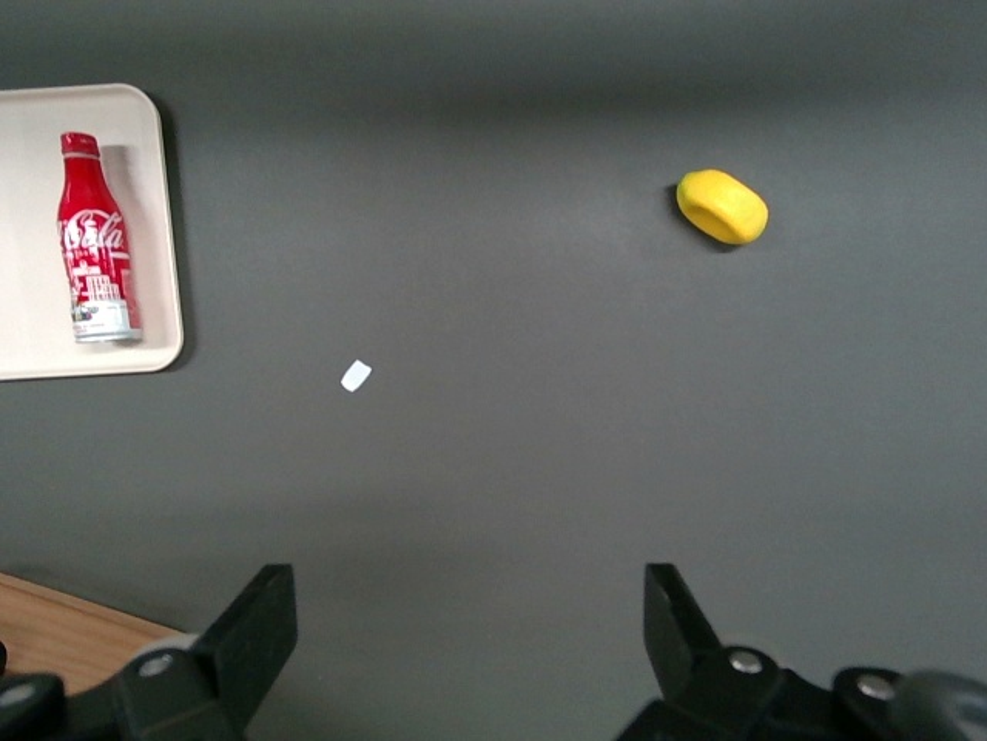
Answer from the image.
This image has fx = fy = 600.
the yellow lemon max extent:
8.7 centimetres.
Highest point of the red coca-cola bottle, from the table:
5.1 centimetres.
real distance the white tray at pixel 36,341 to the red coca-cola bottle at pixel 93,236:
14.3 centimetres.
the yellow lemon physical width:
5.0 centimetres.
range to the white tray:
58.1 centimetres.
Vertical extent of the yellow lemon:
5.1 centimetres.
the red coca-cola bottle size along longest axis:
18.5 centimetres.
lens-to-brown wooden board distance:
55.8 centimetres.
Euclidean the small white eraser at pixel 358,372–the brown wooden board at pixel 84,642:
36.3 centimetres.
